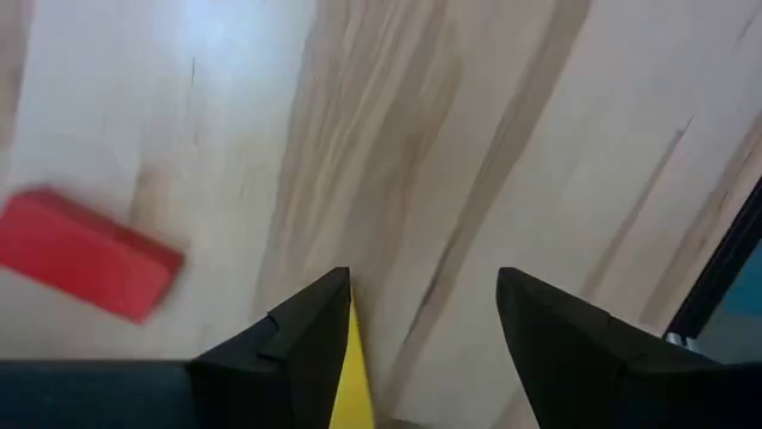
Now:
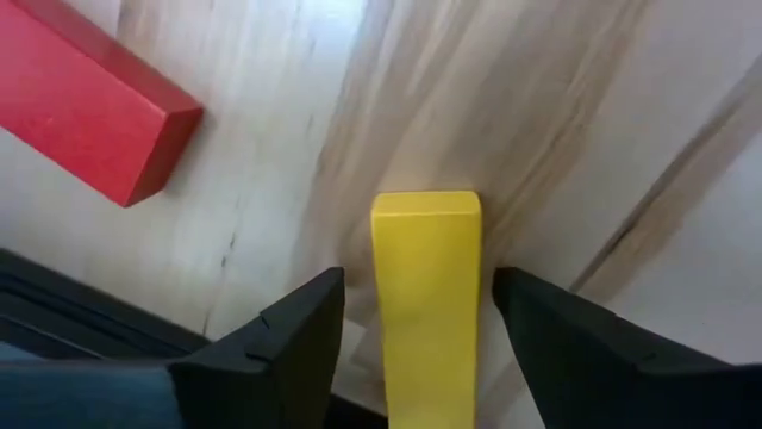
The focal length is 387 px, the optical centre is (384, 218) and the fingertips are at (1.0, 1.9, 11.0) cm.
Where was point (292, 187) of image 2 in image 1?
[242, 292]
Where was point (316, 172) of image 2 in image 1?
[257, 280]
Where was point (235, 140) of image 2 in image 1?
[204, 271]
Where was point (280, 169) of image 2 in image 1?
[235, 282]
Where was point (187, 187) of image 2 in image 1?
[175, 303]
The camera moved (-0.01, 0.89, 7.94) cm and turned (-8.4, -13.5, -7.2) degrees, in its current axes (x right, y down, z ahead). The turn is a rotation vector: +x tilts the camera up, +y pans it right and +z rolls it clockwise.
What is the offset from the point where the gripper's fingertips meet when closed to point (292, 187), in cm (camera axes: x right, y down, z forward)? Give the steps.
In image 1: (242, 292)
Lens distortion: small
Without the rotation = (242, 292) rotated by (8.4, 13.5, 7.2) degrees = (336, 220)
Disparity in x = 336 - 292 = 44 px
Pixels from centre = 336 - 384 = -48 px
Depth = (focal length × move right - pixels from centre × move ahead) / disparity = (387 × (-0.01) - (-48) × 7.94) / 44 = (-3.87 - (-381.12)) / 44 = 377.25 / 44 = 8.6 cm
Right of the camera = (x - centre x) × depth / focal length = (292 - 384) × 8.6 / 387 = -2.0 cm
Down from the camera = (y - centre y) × depth / focal length = (187 - 218) × 8.6 / 387 = -0.7 cm
Offset = (right, down, depth) - fingertips = (-2.0, -0.7, 8.6) - (1.0, 1.9, 11.0) = (-3.0, -2.6, -2.4) cm
Would closing now pinch that exact spot? no
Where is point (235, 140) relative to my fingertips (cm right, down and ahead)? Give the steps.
In image 1: (204, 271)
Lens distortion: small
Without the rotation = (204, 271) rotated by (8.4, 13.5, 7.2) degrees = (305, 196)
Disparity in x = 305 - 235 = 70 px
Pixels from centre = 305 - 384 = -79 px
Depth = (focal length × move right - pixels from centre × move ahead) / disparity = (387 × (-0.01) - (-79) × 7.94) / 70 = (-3.87 - (-627.26)) / 70 = 623.39 / 70 = 8.9 cm
Right of the camera = (x - centre x) × depth / focal length = (235 - 384) × 8.9 / 387 = -3.4 cm
Down from the camera = (y - centre y) × depth / focal length = (140 - 218) × 8.9 / 387 = -1.8 cm
Offset = (right, down, depth) - fingertips = (-3.4, -1.8, 8.9) - (1.0, 1.9, 11.0) = (-4.4, -3.7, -2.1) cm
Would closing now pinch that exact spot? no
